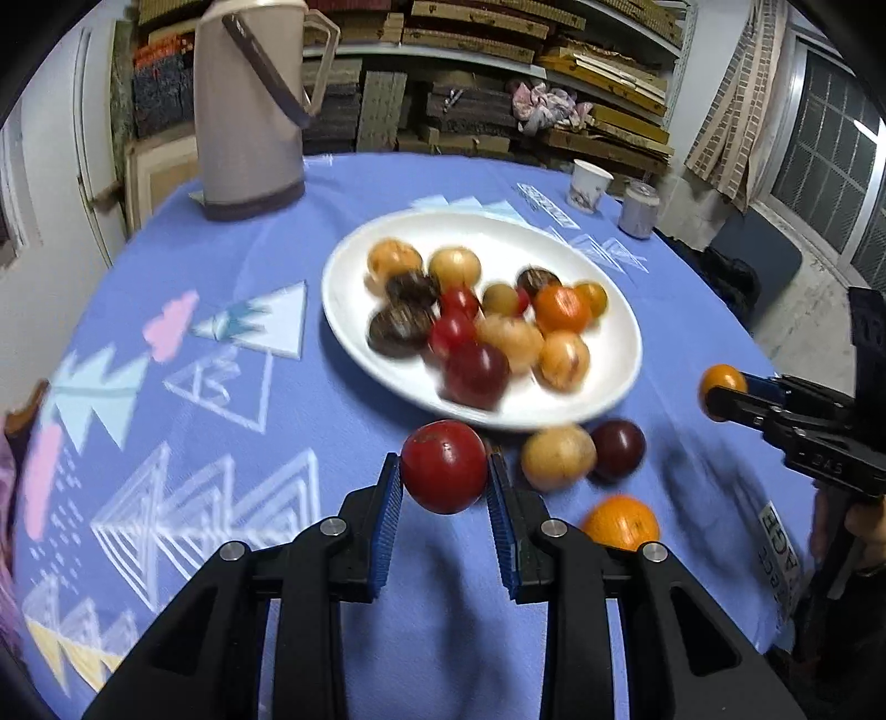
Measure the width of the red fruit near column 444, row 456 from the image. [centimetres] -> That'd be about 3.0 centimetres.
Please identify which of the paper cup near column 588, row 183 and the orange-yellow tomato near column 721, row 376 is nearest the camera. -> The orange-yellow tomato is closer to the camera.
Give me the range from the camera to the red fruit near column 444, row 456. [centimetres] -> 11.0 centimetres.
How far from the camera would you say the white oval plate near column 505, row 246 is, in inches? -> 13.2 inches, roughly.
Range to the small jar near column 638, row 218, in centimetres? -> Around 46.1 centimetres.
